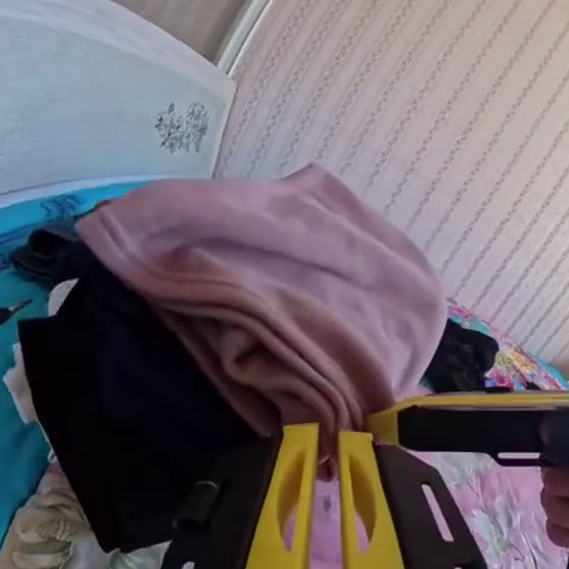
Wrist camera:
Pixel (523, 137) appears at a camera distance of 1.40 m.
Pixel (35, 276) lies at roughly 0.45 m from the camera.
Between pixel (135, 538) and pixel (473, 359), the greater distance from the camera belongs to pixel (473, 359).
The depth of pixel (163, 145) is 1.15 m.
